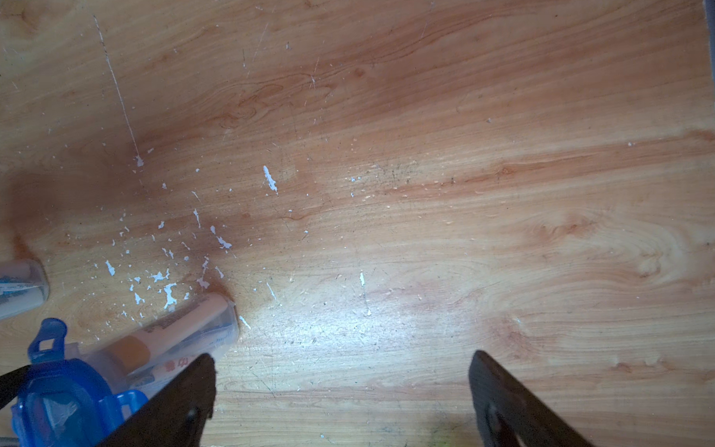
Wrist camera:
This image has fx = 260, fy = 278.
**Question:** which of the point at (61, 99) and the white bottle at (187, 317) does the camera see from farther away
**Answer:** Looking at the point at (61, 99) and the white bottle at (187, 317), the one further back is the point at (61, 99).

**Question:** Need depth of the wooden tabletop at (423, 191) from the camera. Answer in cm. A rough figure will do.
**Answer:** The distance from the camera to the wooden tabletop at (423, 191) is 25 cm.

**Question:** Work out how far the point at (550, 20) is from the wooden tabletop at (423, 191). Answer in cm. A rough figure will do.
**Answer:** Measured point to point, the point at (550, 20) and the wooden tabletop at (423, 191) are 16 cm apart.

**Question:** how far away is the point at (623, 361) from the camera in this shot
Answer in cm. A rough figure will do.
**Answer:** The estimated depth of the point at (623, 361) from the camera is 24 cm.

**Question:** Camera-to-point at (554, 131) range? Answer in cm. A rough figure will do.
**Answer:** The point at (554, 131) appears at a camera distance of 23 cm.

